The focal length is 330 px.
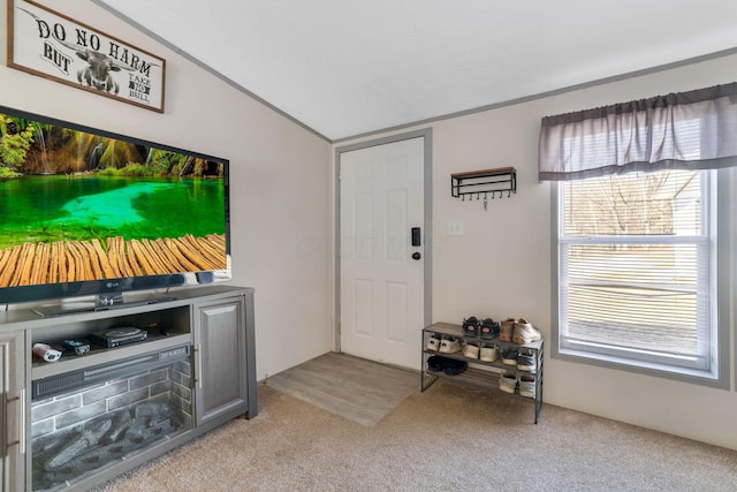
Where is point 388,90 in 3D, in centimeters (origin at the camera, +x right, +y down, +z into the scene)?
(15, -117, 251)

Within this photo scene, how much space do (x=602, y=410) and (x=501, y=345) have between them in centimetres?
76

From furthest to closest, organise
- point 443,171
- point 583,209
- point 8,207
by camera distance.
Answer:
point 443,171, point 583,209, point 8,207

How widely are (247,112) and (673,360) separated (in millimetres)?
3399

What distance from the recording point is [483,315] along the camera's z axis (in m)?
2.63

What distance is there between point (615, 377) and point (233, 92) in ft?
11.0

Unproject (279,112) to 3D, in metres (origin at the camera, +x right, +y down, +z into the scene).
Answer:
(-0.78, -1.16, 2.90)

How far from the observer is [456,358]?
99.1 inches

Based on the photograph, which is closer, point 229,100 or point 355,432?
point 355,432

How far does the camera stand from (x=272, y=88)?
2.60m

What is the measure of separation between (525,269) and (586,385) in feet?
2.80

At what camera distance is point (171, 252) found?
2029mm

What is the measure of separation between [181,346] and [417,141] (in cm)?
236

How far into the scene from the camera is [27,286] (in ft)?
4.89

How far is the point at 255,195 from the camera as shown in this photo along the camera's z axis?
270 centimetres

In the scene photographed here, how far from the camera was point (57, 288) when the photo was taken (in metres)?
1.57

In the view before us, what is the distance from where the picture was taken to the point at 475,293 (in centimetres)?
267

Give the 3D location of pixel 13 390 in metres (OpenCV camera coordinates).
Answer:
(-1.41, 0.57, 1.32)

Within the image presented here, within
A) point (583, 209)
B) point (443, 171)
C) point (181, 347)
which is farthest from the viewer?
point (443, 171)

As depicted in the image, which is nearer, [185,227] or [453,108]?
[185,227]

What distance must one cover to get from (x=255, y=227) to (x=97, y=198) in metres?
1.08

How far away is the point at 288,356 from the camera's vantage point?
3.01 m
